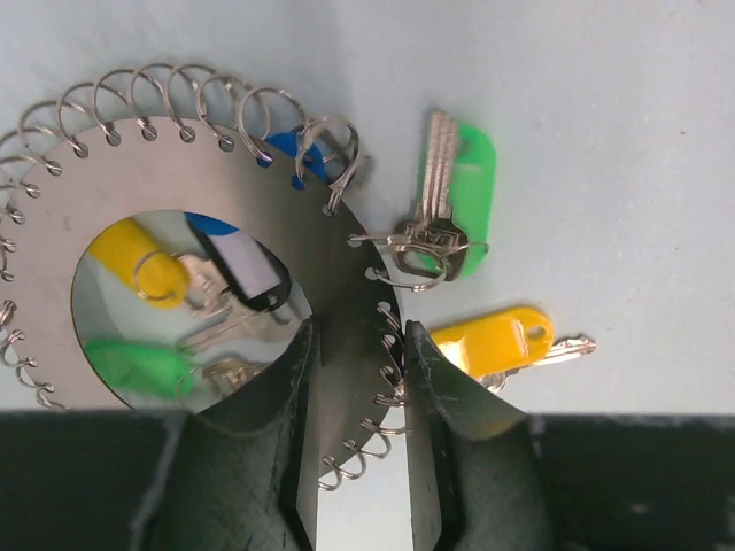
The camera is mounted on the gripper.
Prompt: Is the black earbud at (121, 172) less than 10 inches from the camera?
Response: There isn't a black earbud in this view.

Prompt: Point to a yellow key, then give the depth in inches.
Response: (507, 336), 6.4 inches

Prompt: Locate a green key and estimate the distance from the camera (inches).
Response: (465, 189), 5.6 inches

Prompt: Locate the flat metal disc and estimate the distance from the camera (inches).
Response: (195, 172), 5.4 inches

